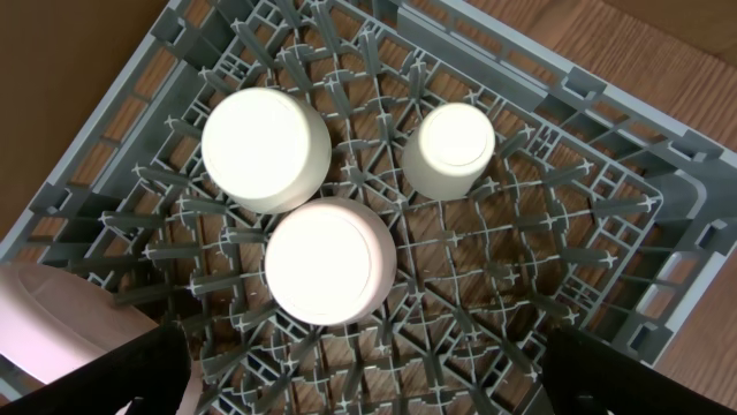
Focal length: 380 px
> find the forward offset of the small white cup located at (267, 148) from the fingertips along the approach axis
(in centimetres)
23.8 cm.
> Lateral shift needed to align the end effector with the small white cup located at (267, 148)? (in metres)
Left: 0.085 m.
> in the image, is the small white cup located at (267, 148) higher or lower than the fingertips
Higher.
